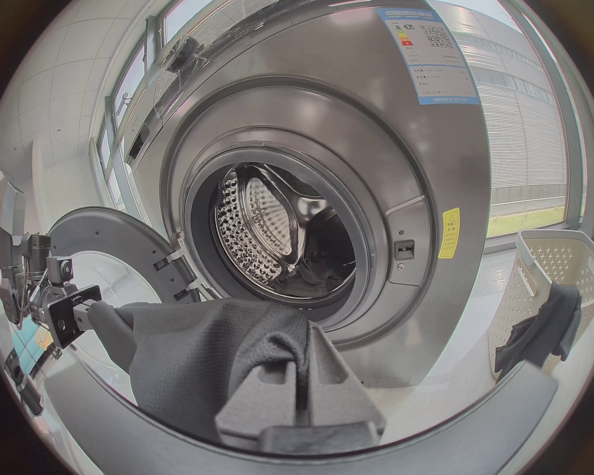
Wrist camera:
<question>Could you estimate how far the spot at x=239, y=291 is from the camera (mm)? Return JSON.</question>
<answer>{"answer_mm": 340}</answer>
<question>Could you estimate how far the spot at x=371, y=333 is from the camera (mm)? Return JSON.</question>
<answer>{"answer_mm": 223}</answer>
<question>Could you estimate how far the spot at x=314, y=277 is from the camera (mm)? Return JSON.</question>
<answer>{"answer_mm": 326}</answer>
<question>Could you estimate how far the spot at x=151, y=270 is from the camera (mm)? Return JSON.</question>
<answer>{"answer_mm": 244}</answer>
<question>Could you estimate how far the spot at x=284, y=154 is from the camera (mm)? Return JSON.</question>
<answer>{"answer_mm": 150}</answer>
